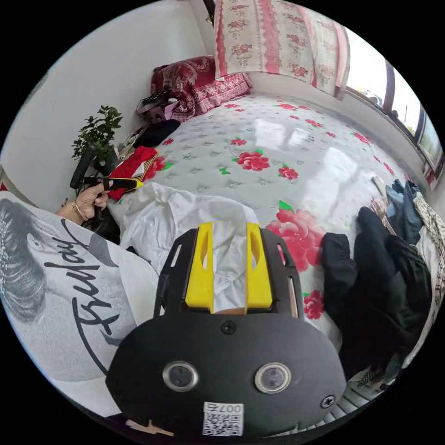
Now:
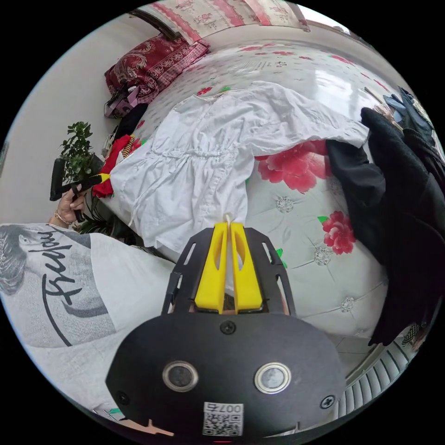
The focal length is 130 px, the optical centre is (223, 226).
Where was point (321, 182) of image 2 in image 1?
[310, 268]
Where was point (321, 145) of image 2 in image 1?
[320, 238]
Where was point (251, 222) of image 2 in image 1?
hidden
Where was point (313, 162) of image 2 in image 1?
[310, 252]
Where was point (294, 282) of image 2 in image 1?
hidden
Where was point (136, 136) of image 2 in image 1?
[160, 153]
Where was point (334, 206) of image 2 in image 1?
[315, 287]
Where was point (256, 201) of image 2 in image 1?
hidden
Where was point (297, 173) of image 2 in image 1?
[296, 257]
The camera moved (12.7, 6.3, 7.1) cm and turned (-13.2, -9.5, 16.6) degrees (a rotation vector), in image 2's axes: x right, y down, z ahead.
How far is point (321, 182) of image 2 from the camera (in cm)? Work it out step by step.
Match in image 1: (310, 268)
Lens distortion: too large to triangulate
Estimated depth ~ 23.3 cm
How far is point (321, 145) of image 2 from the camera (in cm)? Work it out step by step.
Match in image 1: (320, 238)
Lens distortion: too large to triangulate
Estimated depth ~ 23.6 cm
